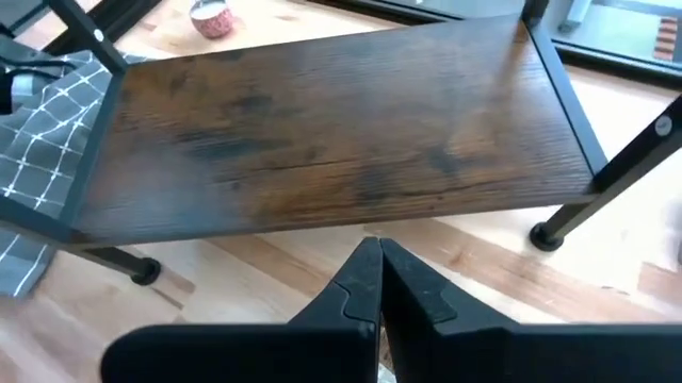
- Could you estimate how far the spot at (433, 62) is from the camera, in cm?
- I'd estimate 31 centimeters.
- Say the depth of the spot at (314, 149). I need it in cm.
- About 28 centimeters.
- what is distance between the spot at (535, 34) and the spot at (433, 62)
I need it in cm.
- About 10 centimeters, straight-line.
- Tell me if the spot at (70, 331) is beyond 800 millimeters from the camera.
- no
